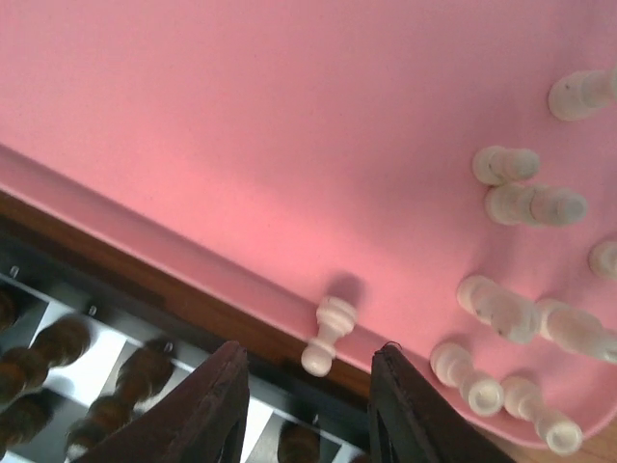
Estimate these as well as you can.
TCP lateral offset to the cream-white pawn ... right 0.5 cm
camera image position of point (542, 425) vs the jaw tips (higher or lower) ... lower
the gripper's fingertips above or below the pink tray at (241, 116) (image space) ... below
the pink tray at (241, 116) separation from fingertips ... 9.9 cm
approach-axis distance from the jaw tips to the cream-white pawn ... 4.0 cm
